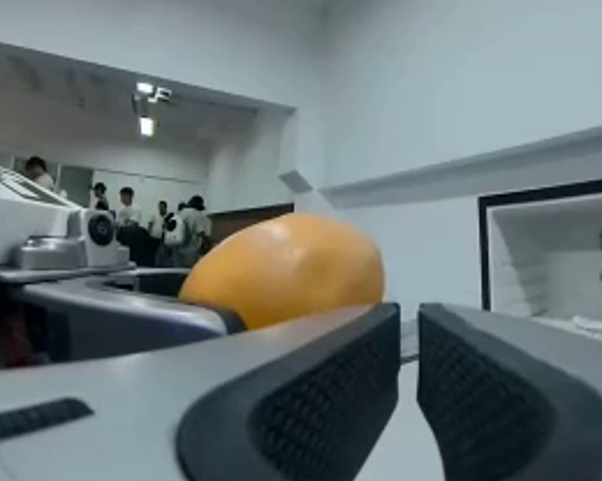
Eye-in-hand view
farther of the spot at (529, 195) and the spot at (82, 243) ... The spot at (529, 195)
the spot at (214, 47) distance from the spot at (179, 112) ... 2.94 meters
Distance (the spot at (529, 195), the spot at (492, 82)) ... 0.95 meters
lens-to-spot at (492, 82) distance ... 1.18 meters
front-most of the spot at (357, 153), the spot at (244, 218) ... The spot at (357, 153)
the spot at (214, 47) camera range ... 2.24 meters
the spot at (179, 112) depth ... 4.90 meters
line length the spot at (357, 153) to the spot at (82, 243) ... 2.02 meters
